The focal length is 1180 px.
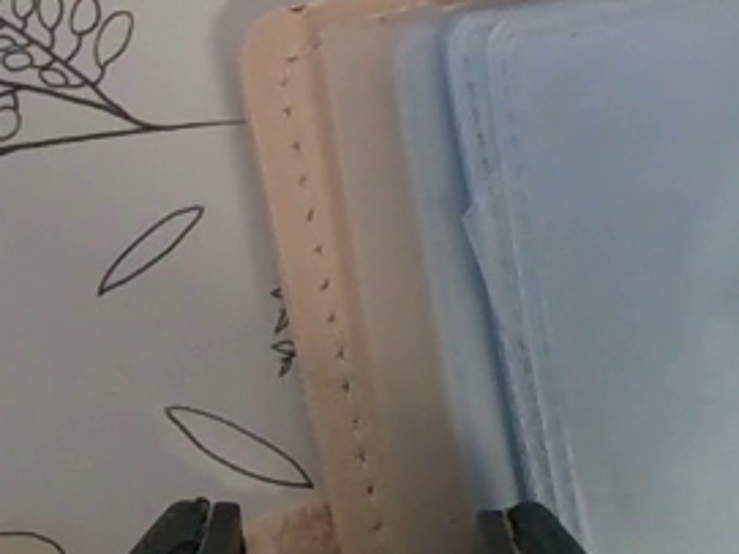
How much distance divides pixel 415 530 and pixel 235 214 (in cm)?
3.0

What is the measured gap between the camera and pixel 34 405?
99 millimetres

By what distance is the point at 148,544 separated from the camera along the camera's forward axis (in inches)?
3.35

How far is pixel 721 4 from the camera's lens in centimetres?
9.5

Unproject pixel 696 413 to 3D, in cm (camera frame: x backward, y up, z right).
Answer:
(-9.9, -1.1, 2.7)

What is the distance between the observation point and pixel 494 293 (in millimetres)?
97

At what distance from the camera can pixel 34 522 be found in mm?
100

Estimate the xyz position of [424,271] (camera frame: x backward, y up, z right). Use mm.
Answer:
(-99, 1, 4)

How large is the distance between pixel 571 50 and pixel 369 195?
0.067 feet

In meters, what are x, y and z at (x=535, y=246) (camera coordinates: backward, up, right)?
(-0.096, 0.003, 0.013)

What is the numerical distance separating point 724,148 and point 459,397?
0.097ft

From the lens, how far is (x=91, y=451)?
0.101 metres

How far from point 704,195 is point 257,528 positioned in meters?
0.047

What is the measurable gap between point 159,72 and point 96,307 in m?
0.020

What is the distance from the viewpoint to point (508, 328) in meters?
0.097

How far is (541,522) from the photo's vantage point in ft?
0.290

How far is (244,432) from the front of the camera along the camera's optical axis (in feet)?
0.338
